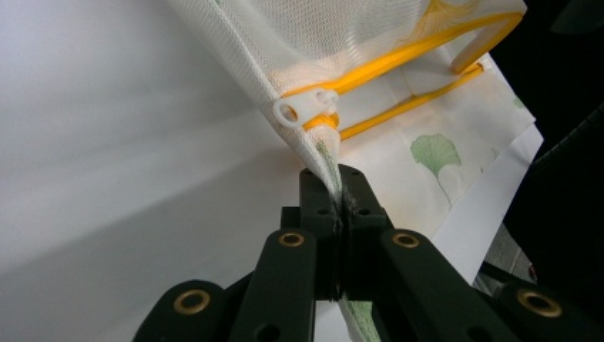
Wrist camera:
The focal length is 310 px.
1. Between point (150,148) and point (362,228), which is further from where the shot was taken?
Point (150,148)
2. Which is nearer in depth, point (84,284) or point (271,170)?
Point (84,284)
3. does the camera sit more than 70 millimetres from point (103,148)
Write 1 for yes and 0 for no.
1
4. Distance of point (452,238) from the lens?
Approximately 212 millimetres
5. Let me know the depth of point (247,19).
Approximately 81 millimetres
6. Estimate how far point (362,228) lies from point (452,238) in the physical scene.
Approximately 166 millimetres
